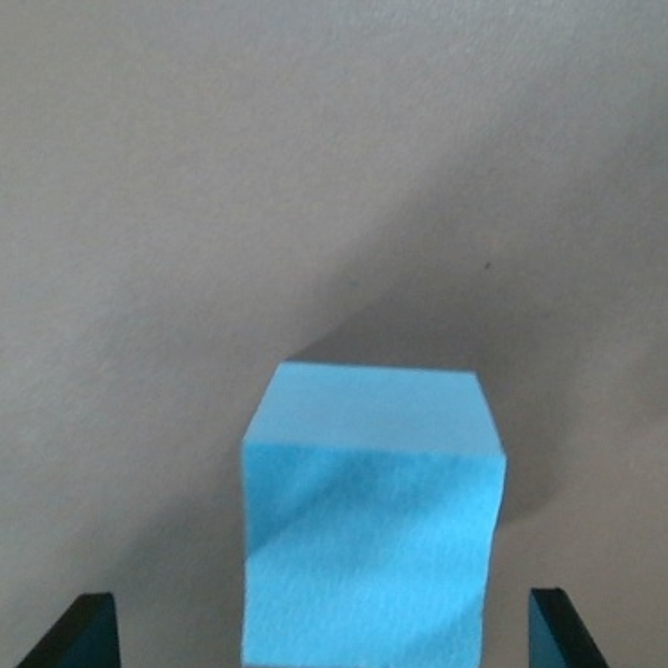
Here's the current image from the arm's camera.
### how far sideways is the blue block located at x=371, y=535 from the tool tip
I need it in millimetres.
right 11

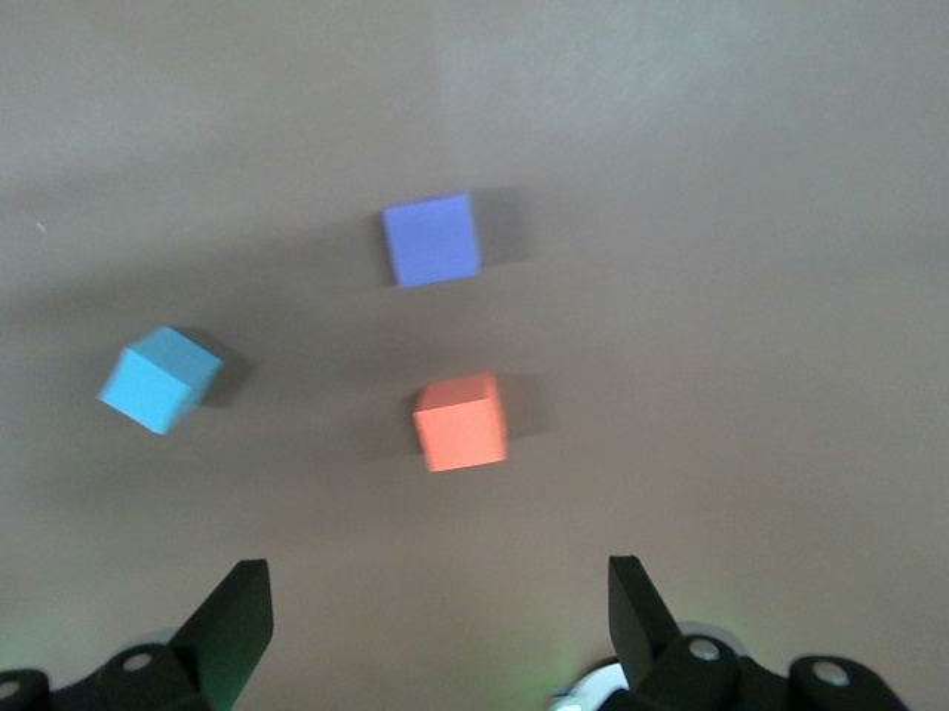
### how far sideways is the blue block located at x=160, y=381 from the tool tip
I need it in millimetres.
left 252

